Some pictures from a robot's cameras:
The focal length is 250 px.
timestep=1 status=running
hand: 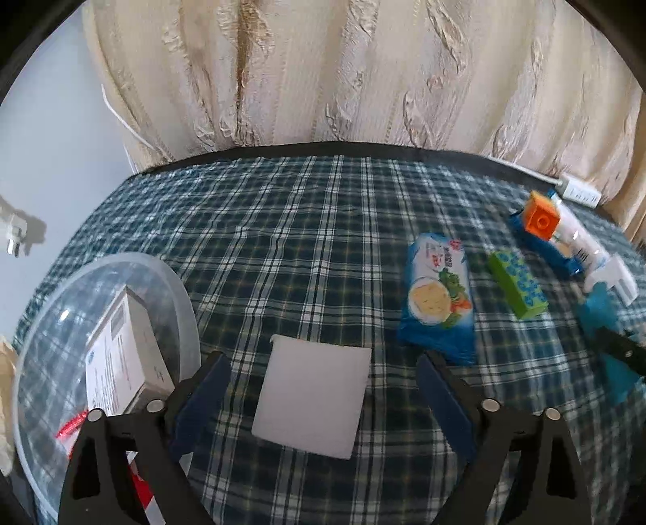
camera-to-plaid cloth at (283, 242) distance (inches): 7.9
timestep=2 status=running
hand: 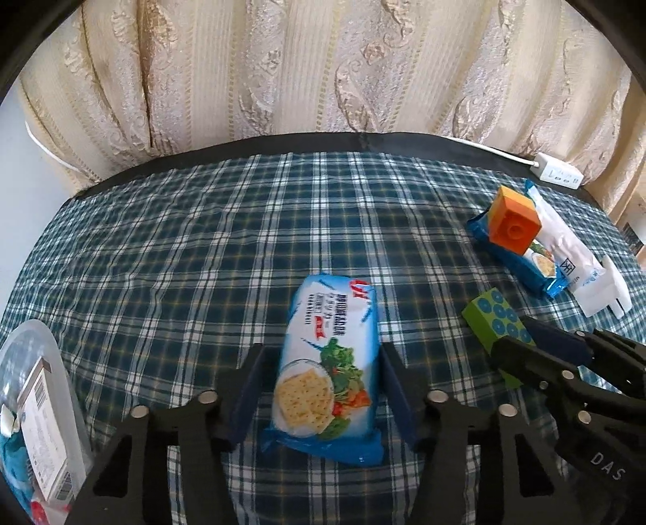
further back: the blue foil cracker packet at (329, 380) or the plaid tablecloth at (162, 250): plaid tablecloth
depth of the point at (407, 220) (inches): 7.4
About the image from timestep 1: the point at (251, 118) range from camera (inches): 12.5
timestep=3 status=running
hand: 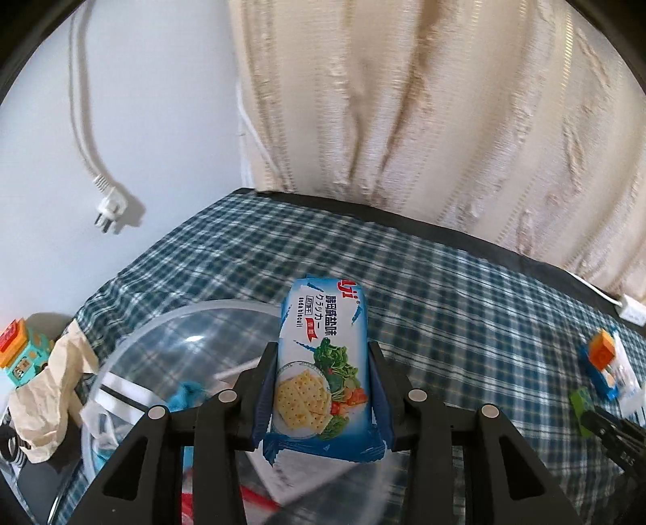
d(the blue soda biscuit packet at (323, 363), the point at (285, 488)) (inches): 3.1
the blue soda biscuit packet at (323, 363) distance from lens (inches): 4.0
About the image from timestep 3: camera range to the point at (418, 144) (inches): 12.1
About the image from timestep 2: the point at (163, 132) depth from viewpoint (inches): 9.7
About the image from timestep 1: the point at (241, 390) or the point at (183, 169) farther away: point at (183, 169)
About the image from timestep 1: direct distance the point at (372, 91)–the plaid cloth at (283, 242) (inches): 11.0
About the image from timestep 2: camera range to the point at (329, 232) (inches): 7.1
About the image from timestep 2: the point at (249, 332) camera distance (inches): 5.2
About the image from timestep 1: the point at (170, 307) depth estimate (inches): 4.9
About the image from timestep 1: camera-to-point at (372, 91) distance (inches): 11.0
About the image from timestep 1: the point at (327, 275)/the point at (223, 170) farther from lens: point at (223, 170)
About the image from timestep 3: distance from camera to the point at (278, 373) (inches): 3.9
